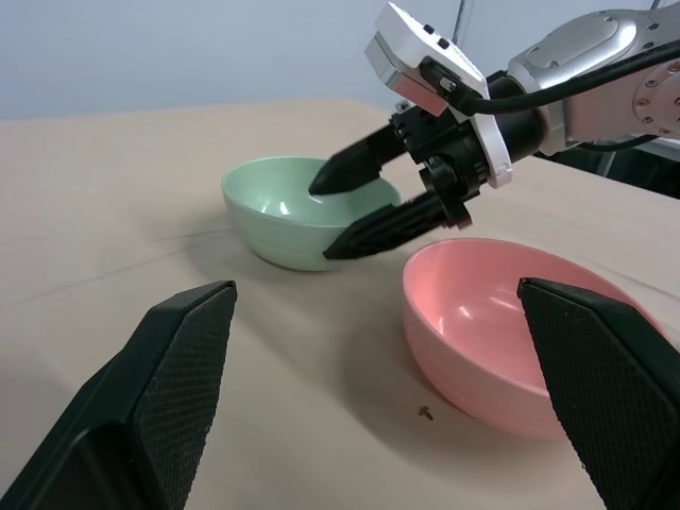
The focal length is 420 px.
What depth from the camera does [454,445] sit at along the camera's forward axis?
8.17 inches

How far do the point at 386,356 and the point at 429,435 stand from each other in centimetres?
5.5

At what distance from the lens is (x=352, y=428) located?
0.211 m

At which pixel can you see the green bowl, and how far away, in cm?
(282,207), 36.6 cm

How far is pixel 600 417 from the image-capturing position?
0.071 meters

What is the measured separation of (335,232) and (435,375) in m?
0.108

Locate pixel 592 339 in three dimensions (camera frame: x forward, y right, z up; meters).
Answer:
(0.073, 0.045, -0.015)

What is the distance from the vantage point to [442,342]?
0.194 m

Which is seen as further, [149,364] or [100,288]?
[100,288]

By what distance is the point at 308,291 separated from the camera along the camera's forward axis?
0.991ft

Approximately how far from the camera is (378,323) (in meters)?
0.276

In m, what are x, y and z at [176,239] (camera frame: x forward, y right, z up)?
(0.355, -0.139, 0.015)

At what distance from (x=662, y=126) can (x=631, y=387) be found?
235mm

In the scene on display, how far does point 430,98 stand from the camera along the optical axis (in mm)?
216

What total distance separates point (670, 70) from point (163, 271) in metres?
0.338

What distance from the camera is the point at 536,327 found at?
3.74 inches

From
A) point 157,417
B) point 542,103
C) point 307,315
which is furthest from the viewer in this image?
point 307,315

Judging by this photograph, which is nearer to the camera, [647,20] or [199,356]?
[199,356]
